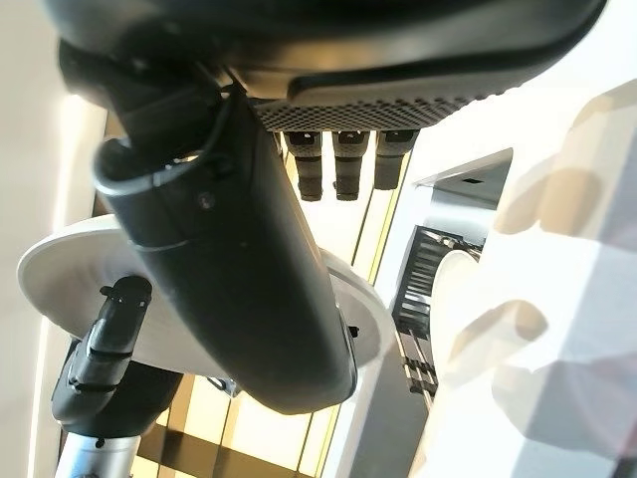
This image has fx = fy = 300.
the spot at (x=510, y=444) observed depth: 0.124 m.
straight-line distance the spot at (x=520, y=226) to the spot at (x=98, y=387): 0.246 m.
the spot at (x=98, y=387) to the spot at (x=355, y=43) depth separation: 0.124 m.
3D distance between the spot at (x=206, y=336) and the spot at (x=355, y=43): 0.065 m.
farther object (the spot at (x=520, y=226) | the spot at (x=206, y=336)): The spot at (x=520, y=226).
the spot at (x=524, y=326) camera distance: 0.132 m.
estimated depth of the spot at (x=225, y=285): 0.063 m.
